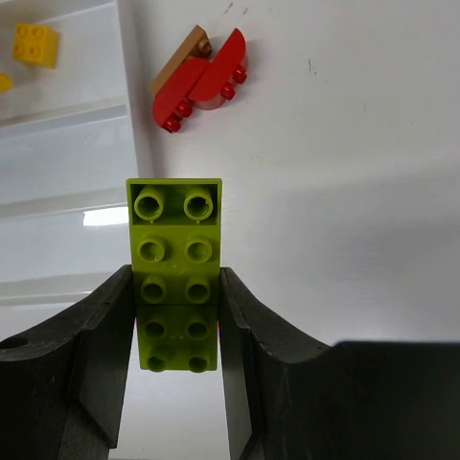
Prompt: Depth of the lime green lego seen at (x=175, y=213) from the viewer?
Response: 13.0 centimetres.

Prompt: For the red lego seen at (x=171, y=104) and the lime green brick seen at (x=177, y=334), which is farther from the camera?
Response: The red lego.

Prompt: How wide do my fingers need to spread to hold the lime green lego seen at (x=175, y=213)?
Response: 3.0 centimetres.

